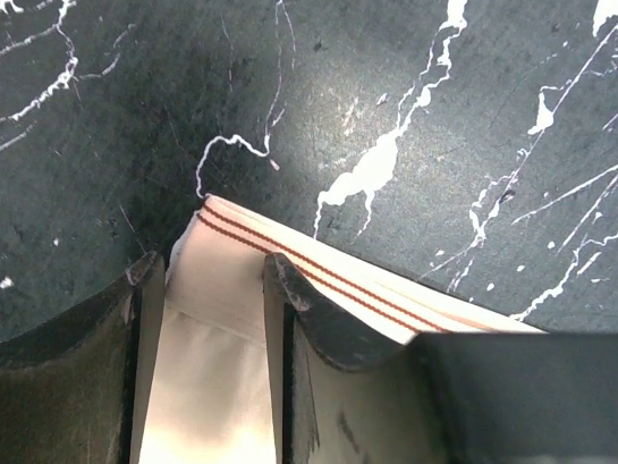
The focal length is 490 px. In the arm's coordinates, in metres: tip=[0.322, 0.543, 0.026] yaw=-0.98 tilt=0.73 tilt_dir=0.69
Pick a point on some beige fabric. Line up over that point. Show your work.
Beige fabric: pixel (210, 416)
Where the gripper would land: (212, 261)
Error right in the picture ≈ -0.002 m
Error up in the picture ≈ -0.054 m
Picture right, in the arm's axes = (cos(yaw), sin(yaw)) = (cos(-0.98), sin(-0.98)) = (0.557, -0.830)
Picture up, in the arm's axes = (-sin(yaw), cos(yaw)) = (0.830, 0.557)
Move = error right × picture right + error up × picture up = -0.002 × (0.557, -0.830) + (-0.054) × (0.830, 0.557) = (-0.046, -0.028) m
New position = tip + move = (0.322, 0.543) + (-0.046, -0.028) = (0.276, 0.515) m
Distance to move = √((-0.046)² + (-0.028)²) = 0.054 m
Lined up already (within 0.02 m)? 0.054 ≥ 0.02, so no
